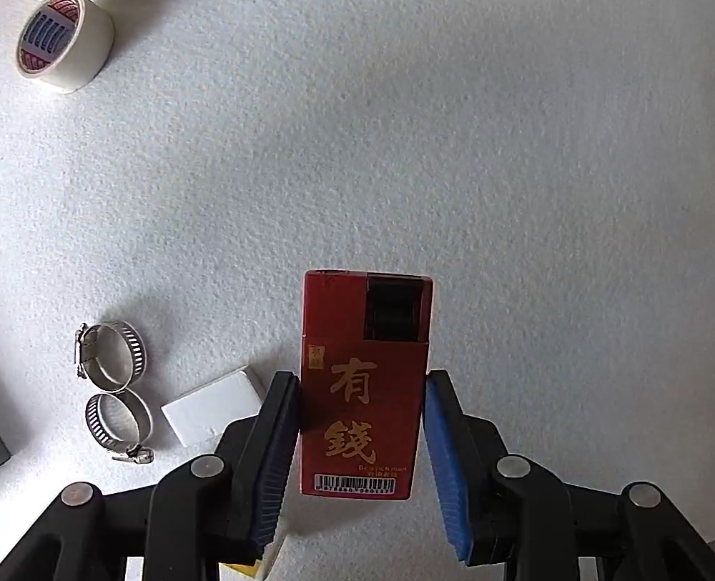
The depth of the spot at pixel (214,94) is 17.9 cm.
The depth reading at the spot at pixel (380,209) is 18.0 cm.
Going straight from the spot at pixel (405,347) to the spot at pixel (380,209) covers 8.4 cm.
